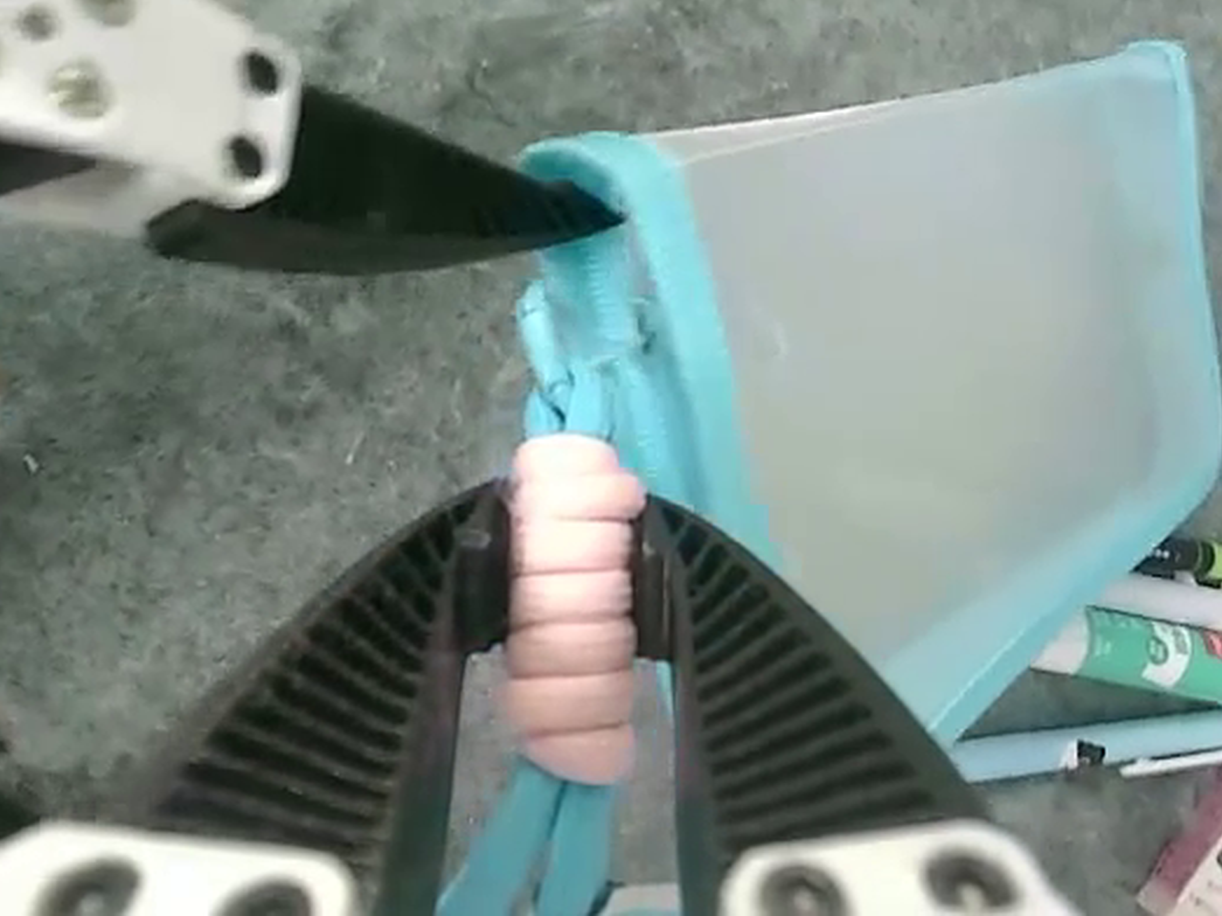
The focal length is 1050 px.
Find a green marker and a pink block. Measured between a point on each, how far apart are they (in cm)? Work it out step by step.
Green marker: at (1120, 648), depth ~ 30.0 cm
Pink block: at (1204, 875), depth ~ 30.5 cm
Difference in the image plane ~ 7.2 cm
Depth difference = 30.5 - 30.0 = 0.5 cm
Distance = sqrt(difference in the image plane**2 + depth difference**2) = sqrt(7.2**2 + 0.5**2) = 7.2 cm
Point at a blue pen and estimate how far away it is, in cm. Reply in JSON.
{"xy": [1150, 746], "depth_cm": 30.8}
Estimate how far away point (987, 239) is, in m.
0.28
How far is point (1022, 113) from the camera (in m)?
0.29
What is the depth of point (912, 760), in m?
0.09
